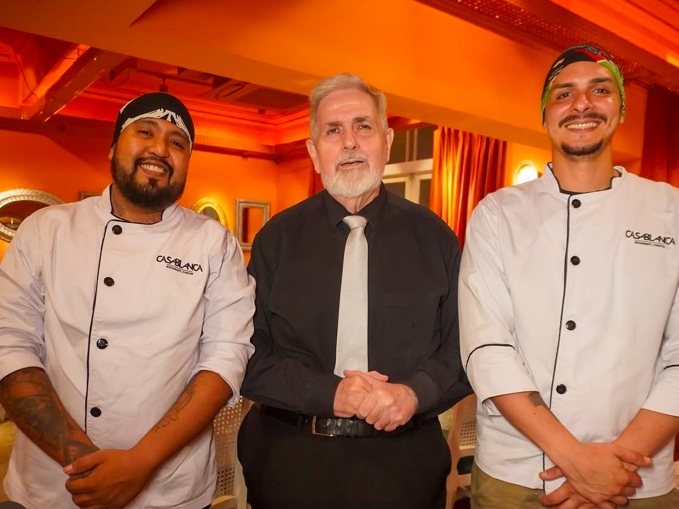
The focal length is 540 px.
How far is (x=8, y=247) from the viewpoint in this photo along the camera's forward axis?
4.63ft

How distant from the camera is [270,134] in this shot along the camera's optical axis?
29.4 feet

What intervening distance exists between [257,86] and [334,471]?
5825 mm

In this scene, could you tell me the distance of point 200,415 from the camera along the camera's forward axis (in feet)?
4.61

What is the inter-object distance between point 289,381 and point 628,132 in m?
5.33

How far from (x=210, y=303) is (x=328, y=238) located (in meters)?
0.41

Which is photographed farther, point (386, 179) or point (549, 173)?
point (386, 179)

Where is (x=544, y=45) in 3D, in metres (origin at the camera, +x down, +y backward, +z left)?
(-1.83, -4.69, -1.80)

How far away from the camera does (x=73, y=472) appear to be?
1.28 m

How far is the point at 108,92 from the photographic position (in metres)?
7.35

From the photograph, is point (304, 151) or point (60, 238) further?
point (304, 151)

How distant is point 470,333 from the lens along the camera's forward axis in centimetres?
137

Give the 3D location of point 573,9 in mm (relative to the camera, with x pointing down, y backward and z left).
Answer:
(-1507, -3282, -1437)

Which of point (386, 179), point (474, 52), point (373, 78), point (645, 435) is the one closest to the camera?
point (645, 435)

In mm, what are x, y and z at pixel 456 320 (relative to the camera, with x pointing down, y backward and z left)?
(199, -1618, -353)

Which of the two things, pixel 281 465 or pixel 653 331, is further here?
pixel 281 465

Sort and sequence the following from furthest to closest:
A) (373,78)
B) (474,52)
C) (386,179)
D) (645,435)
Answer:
1. (386,179)
2. (474,52)
3. (373,78)
4. (645,435)

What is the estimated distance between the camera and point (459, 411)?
8.78 ft

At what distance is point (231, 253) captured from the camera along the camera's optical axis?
1.54 meters

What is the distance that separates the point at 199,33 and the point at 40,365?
2.42m

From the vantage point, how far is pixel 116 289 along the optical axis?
1426 millimetres

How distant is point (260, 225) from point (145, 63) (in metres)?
3.54

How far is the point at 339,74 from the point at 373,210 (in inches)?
17.3
